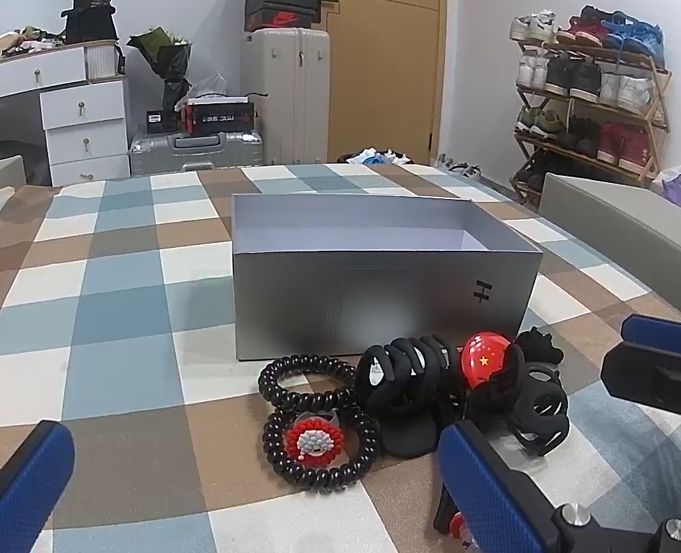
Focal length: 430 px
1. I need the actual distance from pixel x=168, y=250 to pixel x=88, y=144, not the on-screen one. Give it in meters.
1.432 m
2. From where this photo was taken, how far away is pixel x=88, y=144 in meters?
1.405 m
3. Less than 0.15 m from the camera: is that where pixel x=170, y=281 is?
no
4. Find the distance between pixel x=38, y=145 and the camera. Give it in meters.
1.563 m
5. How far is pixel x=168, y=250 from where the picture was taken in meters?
0.337 m
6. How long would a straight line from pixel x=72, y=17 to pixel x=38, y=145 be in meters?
0.673 m
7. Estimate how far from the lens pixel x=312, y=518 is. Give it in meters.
0.145 m
